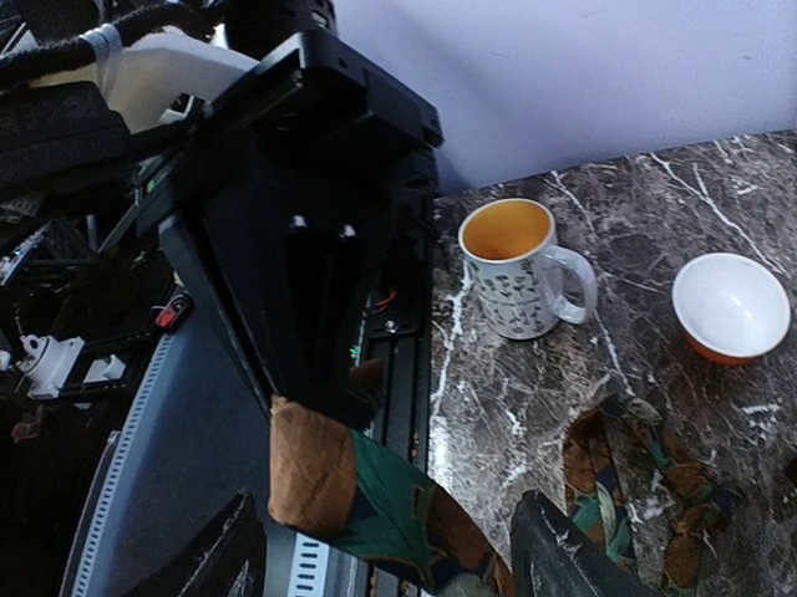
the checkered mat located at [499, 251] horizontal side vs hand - checkered mat not visible
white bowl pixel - [729, 305]
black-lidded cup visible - false
